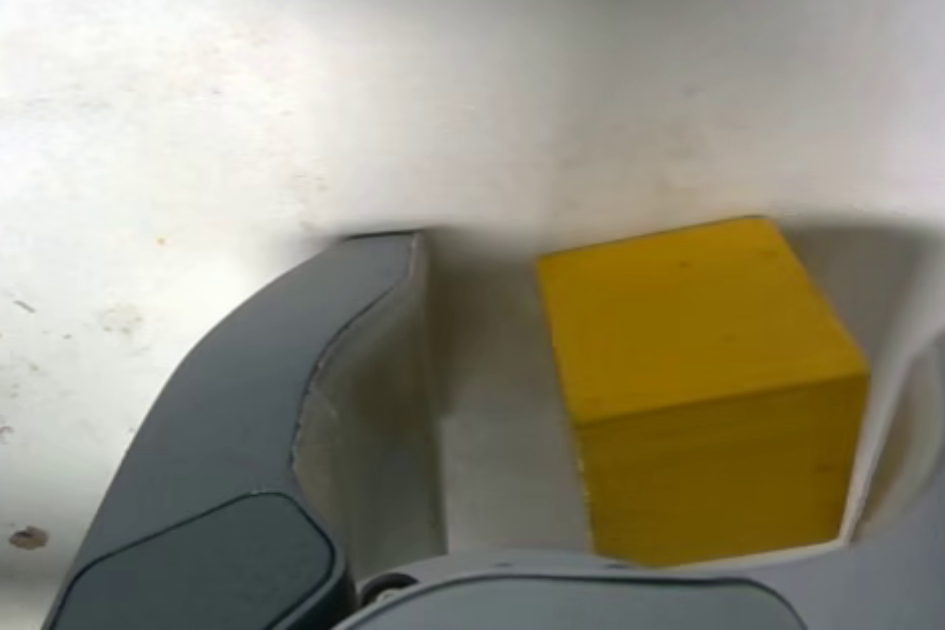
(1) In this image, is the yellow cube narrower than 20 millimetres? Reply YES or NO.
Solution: NO
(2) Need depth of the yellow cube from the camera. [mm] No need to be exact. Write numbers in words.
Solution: one hundred seven millimetres
